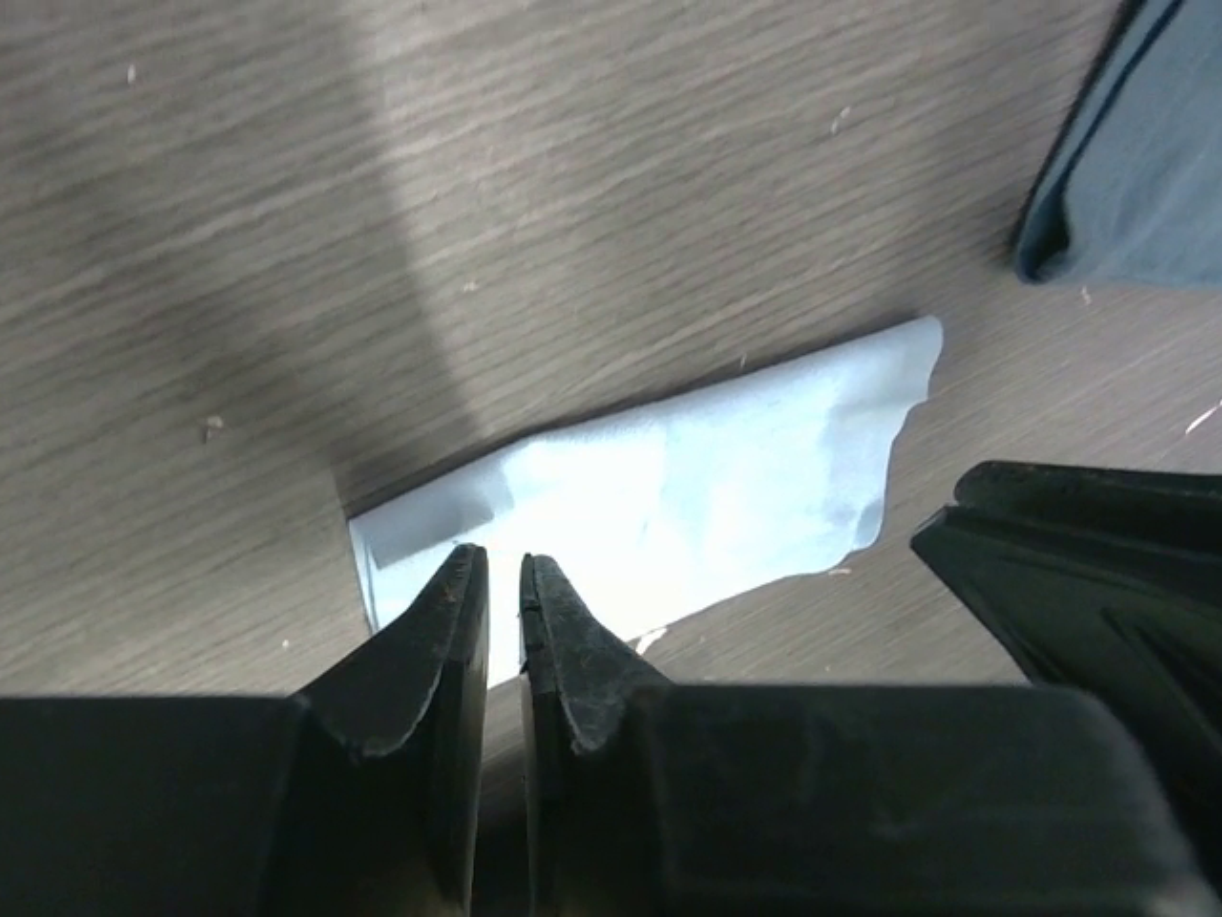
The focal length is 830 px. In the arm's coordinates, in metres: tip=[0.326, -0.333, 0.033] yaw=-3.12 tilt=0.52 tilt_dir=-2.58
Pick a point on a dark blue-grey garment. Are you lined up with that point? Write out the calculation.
Dark blue-grey garment: at (1179, 190)
Spot straight below the gripper: (471, 523)
Error right in the picture: about 0.180 m
Error up in the picture: about 0.043 m
Picture right, in the arm's axes = (cos(yaw), sin(yaw)) = (cos(-3.12), sin(-3.12)) = (-1.000, -0.022)
Picture up, in the arm's axes = (-sin(yaw), cos(yaw)) = (0.022, -1.000)
Move = error right * picture right + error up * picture up = 0.180 * (-1.000, -0.022) + 0.043 * (0.022, -1.000) = (-0.179, -0.047) m
Goal = tip + move = (0.326, -0.333) + (-0.179, -0.047) = (0.147, -0.380) m
Distance to move = sqrt((-0.179)^2 + (-0.047)^2) = 0.185 m
Lined up (within 0.02 m)? 0.185 >= 0.02, so no
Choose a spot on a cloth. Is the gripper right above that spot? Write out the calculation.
Cloth: at (701, 495)
Spot straight below the gripper: (471, 523)
Error right in the picture: about 0.055 m
Error up in the picture: about -0.011 m (measured in the arm's xy plane; from this camera angle, the point appears above the landing spot)
Picture right, in the arm's axes = (cos(yaw), sin(yaw)) = (cos(-3.12), sin(-3.12)) = (-1.000, -0.022)
Picture up, in the arm's axes = (-sin(yaw), cos(yaw)) = (0.022, -1.000)
Move = error right * picture right + error up * picture up = 0.055 * (-1.000, -0.022) + (-0.011) * (0.022, -1.000) = (-0.055, 0.010) m
Goal = tip + move = (0.326, -0.333) + (-0.055, 0.010) = (0.271, -0.323) m
Distance to move = sqrt((-0.055)^2 + 0.010^2) = 0.056 m
Lined up (within 0.02 m)? 0.056 >= 0.02, so no
